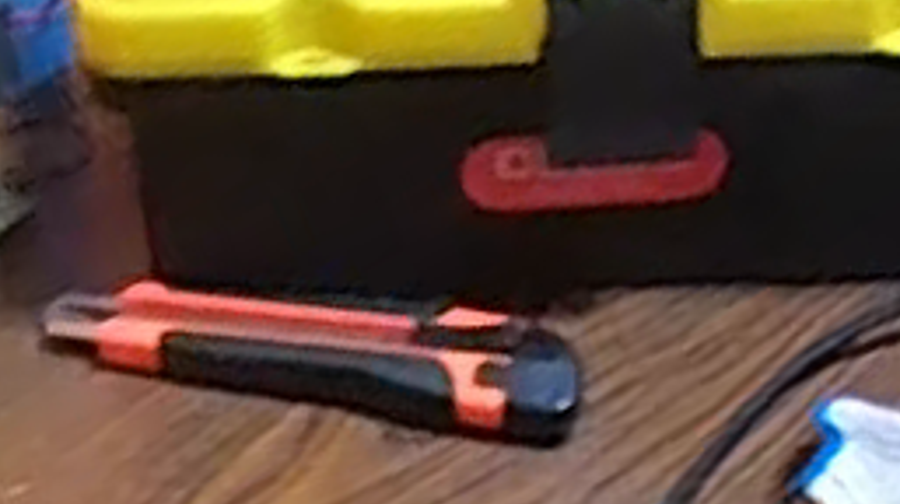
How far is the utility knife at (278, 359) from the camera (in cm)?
59.8
